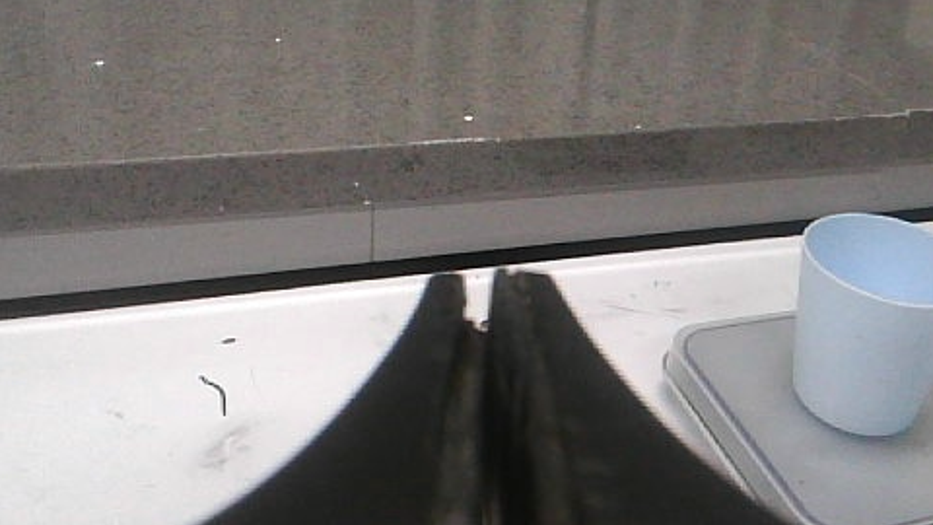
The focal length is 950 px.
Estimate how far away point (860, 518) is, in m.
0.404
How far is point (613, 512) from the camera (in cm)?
6.9
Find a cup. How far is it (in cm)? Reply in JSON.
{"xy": [897, 304], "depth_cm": 40.2}
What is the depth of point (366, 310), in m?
0.578
